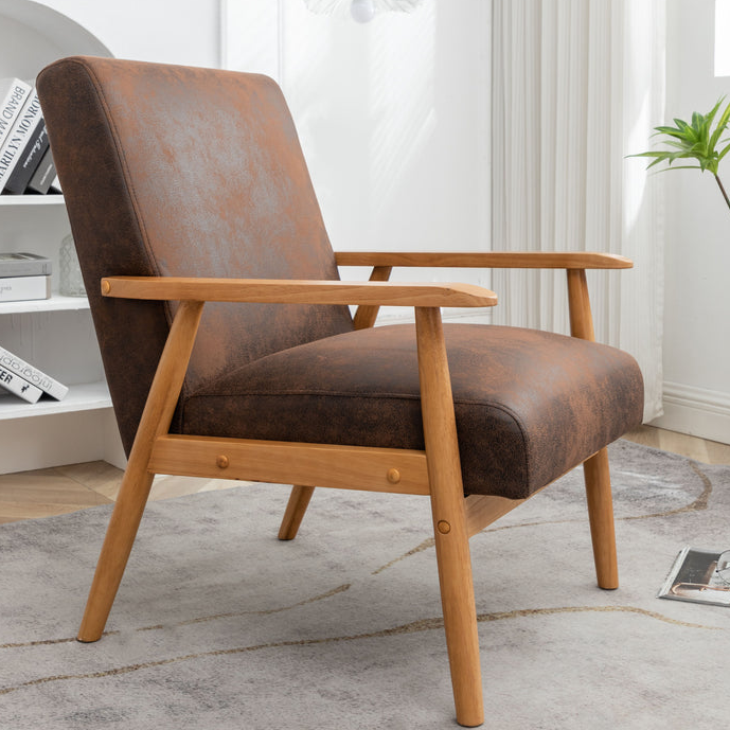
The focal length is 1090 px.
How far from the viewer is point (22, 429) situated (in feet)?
9.21

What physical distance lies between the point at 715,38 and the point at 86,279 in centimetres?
206

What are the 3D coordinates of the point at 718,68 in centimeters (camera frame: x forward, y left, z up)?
(302, -99, 83)

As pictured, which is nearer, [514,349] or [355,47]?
[514,349]

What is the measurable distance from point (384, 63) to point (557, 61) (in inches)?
20.3

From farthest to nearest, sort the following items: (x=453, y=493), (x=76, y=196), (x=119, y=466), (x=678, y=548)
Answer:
(x=119, y=466) > (x=678, y=548) > (x=76, y=196) > (x=453, y=493)

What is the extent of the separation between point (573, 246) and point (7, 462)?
5.59ft

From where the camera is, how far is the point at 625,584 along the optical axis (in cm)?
192

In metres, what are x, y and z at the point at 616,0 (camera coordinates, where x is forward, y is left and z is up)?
(2.99, -0.70, 1.01)

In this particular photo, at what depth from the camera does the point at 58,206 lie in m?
2.83

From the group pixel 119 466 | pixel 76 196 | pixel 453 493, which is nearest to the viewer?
pixel 453 493

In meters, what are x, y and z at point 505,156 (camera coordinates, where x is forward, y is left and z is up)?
(3.42, -0.45, 0.66)

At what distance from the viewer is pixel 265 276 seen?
183 centimetres

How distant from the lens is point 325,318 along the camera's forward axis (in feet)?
6.43

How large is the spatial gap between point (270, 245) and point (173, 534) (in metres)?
0.71

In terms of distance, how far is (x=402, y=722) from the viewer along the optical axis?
1424mm

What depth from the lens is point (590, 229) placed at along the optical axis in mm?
3149

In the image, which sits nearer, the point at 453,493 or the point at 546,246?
the point at 453,493

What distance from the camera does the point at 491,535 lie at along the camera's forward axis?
86.5 inches

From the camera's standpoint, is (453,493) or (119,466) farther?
(119,466)

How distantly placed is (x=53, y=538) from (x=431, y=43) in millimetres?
1897

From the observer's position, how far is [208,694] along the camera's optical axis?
1.51 m

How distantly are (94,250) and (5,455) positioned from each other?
4.26 feet
